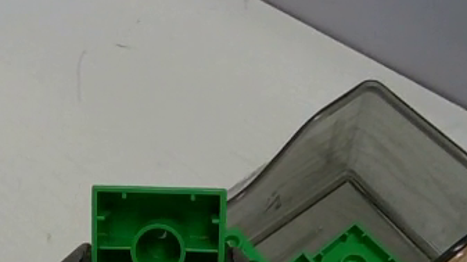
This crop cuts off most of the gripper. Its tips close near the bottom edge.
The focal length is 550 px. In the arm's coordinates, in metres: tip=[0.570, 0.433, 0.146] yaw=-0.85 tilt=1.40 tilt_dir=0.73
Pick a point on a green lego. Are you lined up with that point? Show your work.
Green lego: at (160, 250)
Spot straight below the gripper: (160, 259)
Offset right in the image ≈ 0.001 m
Offset up in the image ≈ -0.001 m
Image right, in the arm's axes = (cos(yaw), sin(yaw)) = (cos(-0.85), sin(-0.85)) = (0.660, -0.751)
Image up, in the arm's axes = (-sin(yaw), cos(yaw)) = (0.751, 0.660)
Move = offset right × image right + offset up × image up = 0.001 × (0.660, -0.751) + (-0.001) × (0.751, 0.660) = (0.000, -0.001) m
Goal = tip + move = (0.570, 0.433) + (0.000, -0.001) = (0.570, 0.432) m
Length of the move = √(0.000² + (-0.001)²) = 0.001 m
Lined up (within 0.02 m)? 0.001 < 0.02, so yes
